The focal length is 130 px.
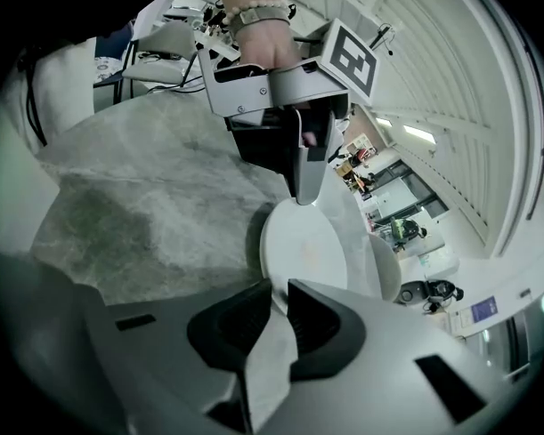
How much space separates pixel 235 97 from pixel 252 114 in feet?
0.064

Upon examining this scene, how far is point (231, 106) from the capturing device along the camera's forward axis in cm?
8.4

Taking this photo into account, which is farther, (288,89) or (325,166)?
(325,166)

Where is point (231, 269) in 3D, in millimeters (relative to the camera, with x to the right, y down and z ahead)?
(-34, 44, 106)

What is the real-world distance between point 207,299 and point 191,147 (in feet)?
0.507

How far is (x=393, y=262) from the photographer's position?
1.154ft

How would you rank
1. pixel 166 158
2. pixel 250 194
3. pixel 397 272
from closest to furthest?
pixel 166 158 → pixel 250 194 → pixel 397 272

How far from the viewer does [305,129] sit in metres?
0.106

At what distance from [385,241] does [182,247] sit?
596mm

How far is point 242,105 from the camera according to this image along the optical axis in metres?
0.086

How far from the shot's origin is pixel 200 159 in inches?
5.25

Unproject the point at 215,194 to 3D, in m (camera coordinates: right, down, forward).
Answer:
(-0.056, -0.023, 0.128)

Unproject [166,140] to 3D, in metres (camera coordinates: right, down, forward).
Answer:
(-0.117, -0.082, 0.113)

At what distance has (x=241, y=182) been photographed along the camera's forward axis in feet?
0.513

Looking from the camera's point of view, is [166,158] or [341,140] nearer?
[166,158]

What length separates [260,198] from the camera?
0.538 feet

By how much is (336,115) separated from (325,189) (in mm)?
243

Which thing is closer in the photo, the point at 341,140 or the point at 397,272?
the point at 397,272

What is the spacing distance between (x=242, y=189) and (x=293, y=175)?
0.060 metres

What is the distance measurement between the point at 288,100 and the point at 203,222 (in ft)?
0.389

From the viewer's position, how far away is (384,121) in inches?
111.19

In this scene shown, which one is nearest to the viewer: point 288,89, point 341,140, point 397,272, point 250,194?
point 288,89

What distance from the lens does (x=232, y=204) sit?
0.447 ft
